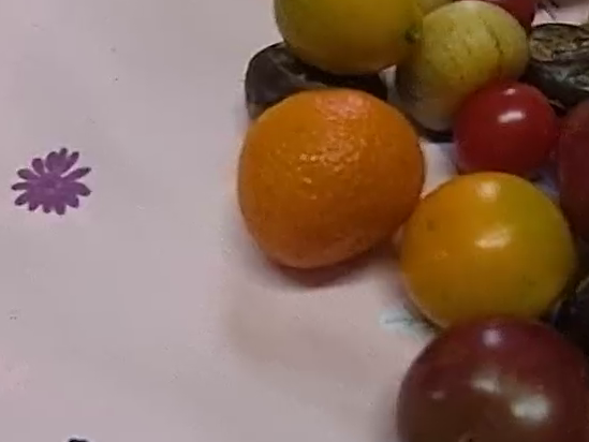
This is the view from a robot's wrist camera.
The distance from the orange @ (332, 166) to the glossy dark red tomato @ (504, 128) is 2 inches.
